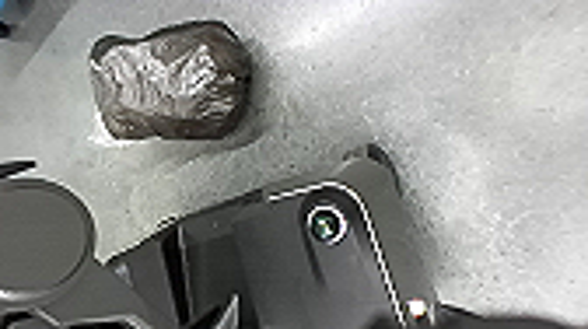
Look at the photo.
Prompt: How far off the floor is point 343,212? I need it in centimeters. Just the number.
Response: 28.2

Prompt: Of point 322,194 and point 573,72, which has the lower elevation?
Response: point 573,72

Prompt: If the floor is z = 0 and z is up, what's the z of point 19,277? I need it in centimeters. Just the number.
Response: 55.2

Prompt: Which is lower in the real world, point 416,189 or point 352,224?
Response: point 416,189

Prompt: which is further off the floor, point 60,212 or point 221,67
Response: point 60,212

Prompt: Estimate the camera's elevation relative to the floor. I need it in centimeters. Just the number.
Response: 66.5

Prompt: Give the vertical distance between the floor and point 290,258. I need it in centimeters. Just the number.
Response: 28.0

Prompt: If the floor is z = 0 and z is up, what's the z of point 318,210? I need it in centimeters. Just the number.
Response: 28.7

